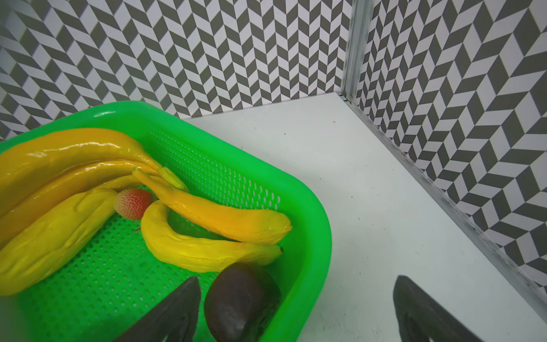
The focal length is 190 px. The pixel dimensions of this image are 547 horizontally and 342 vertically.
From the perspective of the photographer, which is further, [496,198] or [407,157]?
[407,157]

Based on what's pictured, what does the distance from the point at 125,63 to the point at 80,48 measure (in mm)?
57

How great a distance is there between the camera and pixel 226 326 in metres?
0.135

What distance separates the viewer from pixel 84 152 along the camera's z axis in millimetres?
209

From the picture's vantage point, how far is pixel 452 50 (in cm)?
25.1

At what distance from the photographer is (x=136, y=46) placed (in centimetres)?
34.1

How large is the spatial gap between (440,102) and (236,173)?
309 mm

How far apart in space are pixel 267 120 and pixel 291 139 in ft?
0.307

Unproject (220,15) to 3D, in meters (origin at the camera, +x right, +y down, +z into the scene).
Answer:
(-0.133, -0.281, 0.347)

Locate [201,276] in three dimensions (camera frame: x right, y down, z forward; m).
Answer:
(-0.096, 0.095, 0.199)

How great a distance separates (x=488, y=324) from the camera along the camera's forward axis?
0.176 m

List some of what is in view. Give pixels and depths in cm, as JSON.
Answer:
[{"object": "green basket", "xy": [310, 236], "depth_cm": 13.4}]

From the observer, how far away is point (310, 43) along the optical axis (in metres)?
0.420

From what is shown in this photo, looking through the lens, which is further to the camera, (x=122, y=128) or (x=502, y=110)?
(x=122, y=128)

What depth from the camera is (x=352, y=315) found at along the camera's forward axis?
18.4 centimetres

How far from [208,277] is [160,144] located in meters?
0.192

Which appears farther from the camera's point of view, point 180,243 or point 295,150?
point 295,150

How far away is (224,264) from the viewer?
0.585 ft
